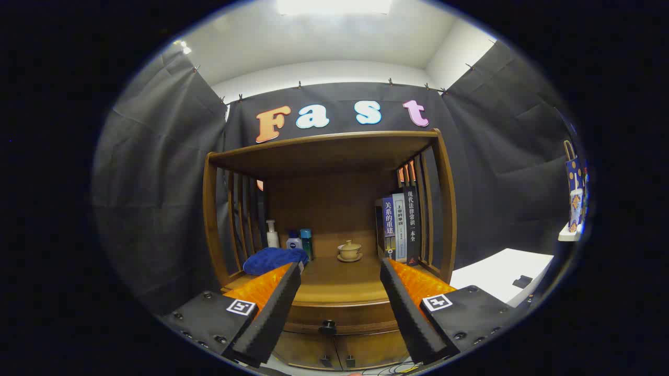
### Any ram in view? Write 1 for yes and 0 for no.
0

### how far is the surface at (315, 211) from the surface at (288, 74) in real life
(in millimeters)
Looks like 1770 millimeters.

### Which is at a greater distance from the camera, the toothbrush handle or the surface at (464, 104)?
No toothbrush handle in view, so I can't say.

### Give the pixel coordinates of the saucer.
(350, 259)

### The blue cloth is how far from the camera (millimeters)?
It's roughly 476 millimeters from the lens.

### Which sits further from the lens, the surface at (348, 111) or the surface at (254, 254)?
The surface at (348, 111) sits farther back.

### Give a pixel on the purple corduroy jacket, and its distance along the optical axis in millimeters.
The camera can't see the purple corduroy jacket from here.

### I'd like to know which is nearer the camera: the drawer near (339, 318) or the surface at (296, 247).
That would be the drawer near (339, 318).

